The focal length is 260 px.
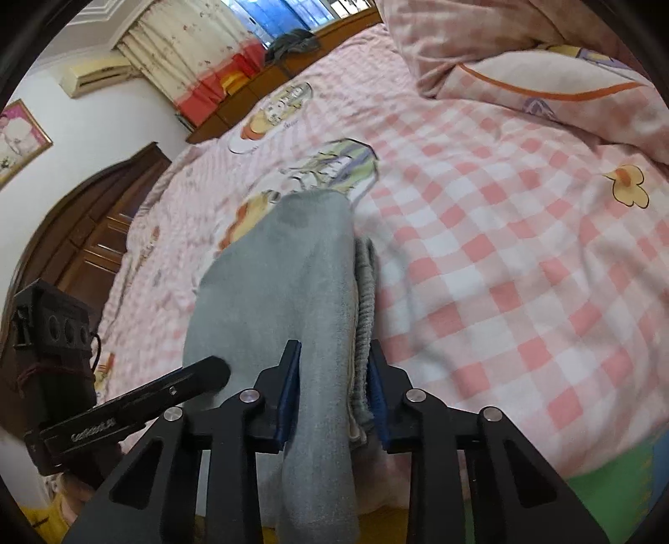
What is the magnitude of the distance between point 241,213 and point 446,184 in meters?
0.334

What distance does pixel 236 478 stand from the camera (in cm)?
4.4

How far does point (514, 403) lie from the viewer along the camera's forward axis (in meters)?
0.083

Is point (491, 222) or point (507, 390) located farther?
point (491, 222)

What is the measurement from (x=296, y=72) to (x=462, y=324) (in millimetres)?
2342

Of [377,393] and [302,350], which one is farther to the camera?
[302,350]

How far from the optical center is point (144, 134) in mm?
1460

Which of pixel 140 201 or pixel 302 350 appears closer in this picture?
pixel 302 350

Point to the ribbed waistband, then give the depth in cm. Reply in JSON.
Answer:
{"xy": [366, 293], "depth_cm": 12.9}

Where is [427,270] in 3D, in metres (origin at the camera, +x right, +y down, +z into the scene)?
(0.054, -0.006, 0.144)

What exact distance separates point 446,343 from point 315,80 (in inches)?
32.65

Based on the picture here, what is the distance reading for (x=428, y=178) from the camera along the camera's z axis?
18.9 cm

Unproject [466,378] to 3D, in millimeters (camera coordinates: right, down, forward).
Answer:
(61, 45, 102)

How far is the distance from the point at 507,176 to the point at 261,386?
0.201 m

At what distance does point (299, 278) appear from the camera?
0.147 meters

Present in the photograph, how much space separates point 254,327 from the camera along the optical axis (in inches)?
6.05

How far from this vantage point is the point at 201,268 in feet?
1.273

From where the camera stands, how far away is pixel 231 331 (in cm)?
16.2
